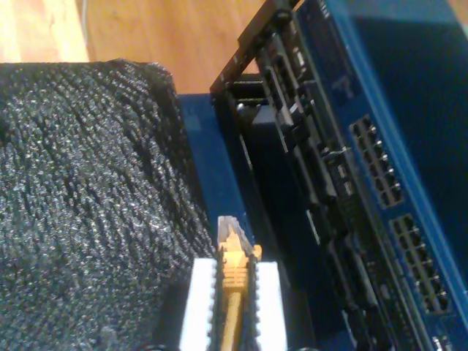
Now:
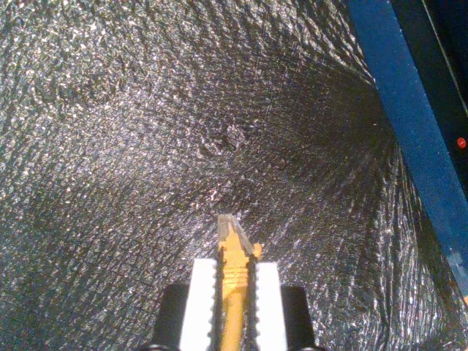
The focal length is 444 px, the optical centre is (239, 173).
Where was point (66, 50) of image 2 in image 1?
out of view
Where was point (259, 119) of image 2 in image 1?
[130, 320]
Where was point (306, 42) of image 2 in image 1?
[176, 253]
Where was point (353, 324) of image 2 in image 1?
out of view
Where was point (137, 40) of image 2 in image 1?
[31, 250]
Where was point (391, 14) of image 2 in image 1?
[246, 224]
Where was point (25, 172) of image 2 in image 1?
out of view
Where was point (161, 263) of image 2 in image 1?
out of view
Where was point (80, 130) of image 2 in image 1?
out of view
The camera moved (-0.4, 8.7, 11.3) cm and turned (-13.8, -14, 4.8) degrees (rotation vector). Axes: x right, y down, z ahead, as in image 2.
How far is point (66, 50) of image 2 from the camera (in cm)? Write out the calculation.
In image 1: out of view, so can't triangulate
Estimated depth ≈ 35.7 cm
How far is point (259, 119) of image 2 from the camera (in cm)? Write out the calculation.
In image 1: (130, 320)
Lens distortion: small
Without the rotation = (130, 320) rotated by (13.8, 14, -4.8) degrees = (251, 209)
Shift in y = 209 − 119 = 90 px
Pixels from centre = 209 − 173 = 36 px
Depth = (focal length × move down − pixels from centre × move ahead) / shift = (444 × 8.7 − 36 × 11.3) / 90 = (3862.8 − 406.8) / 90 = 3456 / 90 = 38.4 cm
